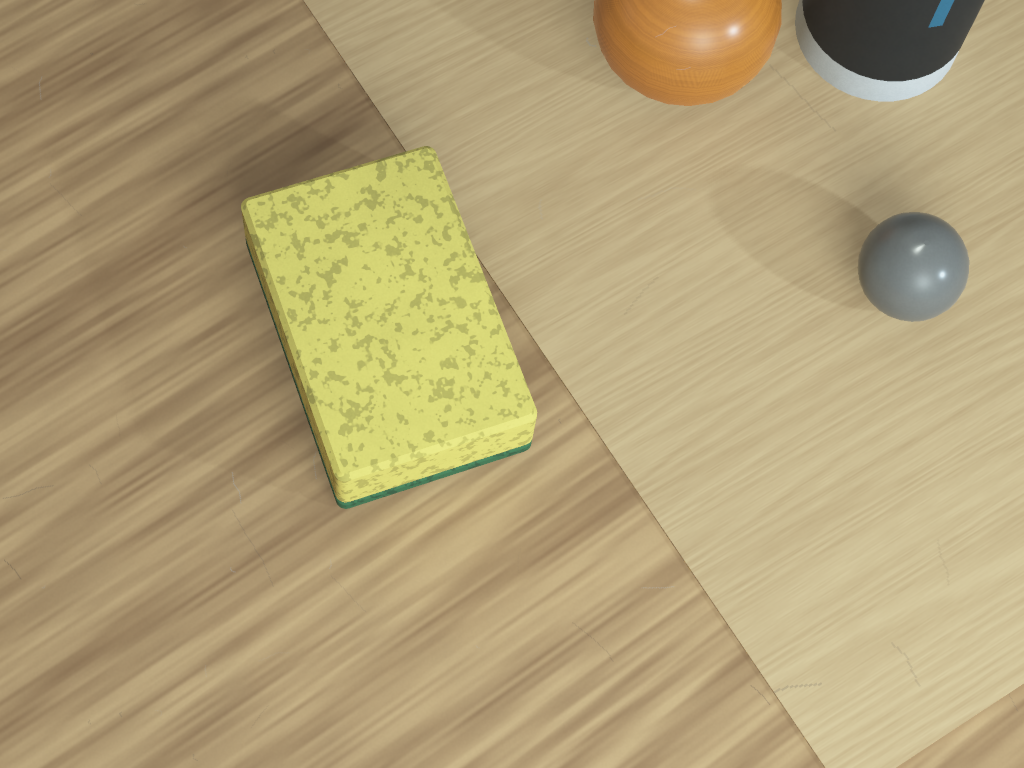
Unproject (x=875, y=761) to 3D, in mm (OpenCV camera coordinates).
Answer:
(120, 124, 675)

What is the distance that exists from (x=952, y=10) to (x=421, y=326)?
0.708 ft

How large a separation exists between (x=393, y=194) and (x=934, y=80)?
0.213 meters

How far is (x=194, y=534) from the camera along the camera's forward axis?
0.691 metres

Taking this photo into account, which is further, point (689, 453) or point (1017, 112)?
point (1017, 112)

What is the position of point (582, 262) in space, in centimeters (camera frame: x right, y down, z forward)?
(2.5, -4.4, 73.5)

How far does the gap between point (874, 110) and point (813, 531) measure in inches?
6.63

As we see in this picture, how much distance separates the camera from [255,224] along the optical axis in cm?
69.8

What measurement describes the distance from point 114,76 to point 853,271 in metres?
0.280

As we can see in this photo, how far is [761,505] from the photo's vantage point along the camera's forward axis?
0.705 metres

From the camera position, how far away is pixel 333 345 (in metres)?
0.684

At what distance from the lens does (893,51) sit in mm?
734

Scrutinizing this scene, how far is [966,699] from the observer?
0.684m

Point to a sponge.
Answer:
(388, 326)

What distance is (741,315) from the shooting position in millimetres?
731

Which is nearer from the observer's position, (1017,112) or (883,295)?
(883,295)

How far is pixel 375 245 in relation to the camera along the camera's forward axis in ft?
2.290
